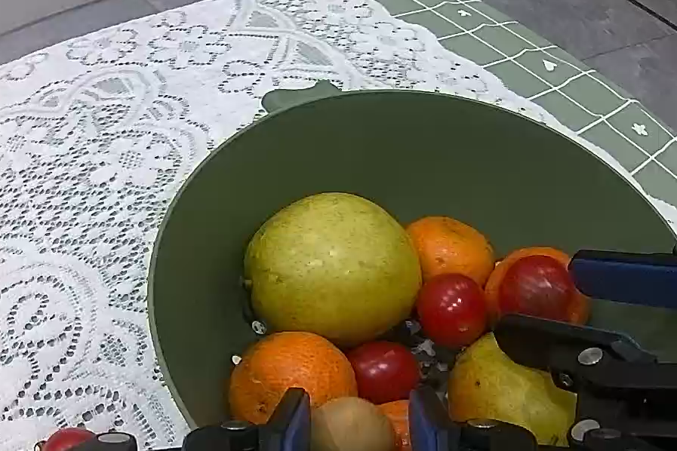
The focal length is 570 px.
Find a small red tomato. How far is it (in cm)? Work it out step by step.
Location: (453, 316)
Edges: (451, 274), (451, 348)
Apparent span = 348 - 274 = 74 px
True span ~ 2.9 cm
Distance from the camera = focal length * true span / apparent span = 570 * 2.9 / 74 = 22.3 cm
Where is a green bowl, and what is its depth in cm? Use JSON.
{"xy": [486, 166], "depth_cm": 25.2}
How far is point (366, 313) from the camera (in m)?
0.208
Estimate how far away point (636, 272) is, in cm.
17.1
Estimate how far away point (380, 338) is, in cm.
22.4
